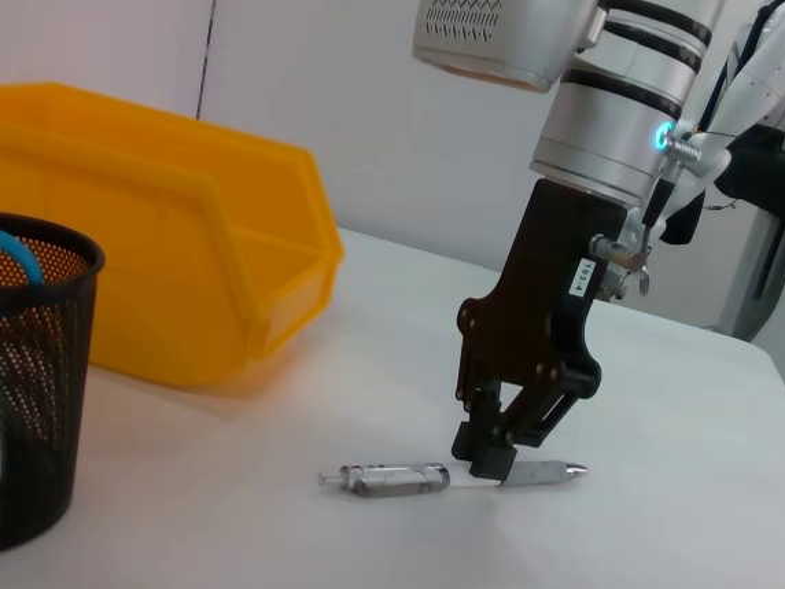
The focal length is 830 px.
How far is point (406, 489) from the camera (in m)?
0.405
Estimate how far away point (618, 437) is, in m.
0.512
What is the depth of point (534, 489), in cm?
43.2
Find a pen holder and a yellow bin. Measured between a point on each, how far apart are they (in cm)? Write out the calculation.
Pen holder: at (44, 317), depth ≈ 29.1 cm
Yellow bin: at (209, 218), depth ≈ 39.8 cm
Offset in the image plane ≈ 4.9 cm
Depth offset = 39.8 - 29.1 = 10.7 cm
Total distance = sqrt(offset in the image plane^2 + depth offset^2) = sqrt(4.9^2 + 10.7^2) = 11.8 cm
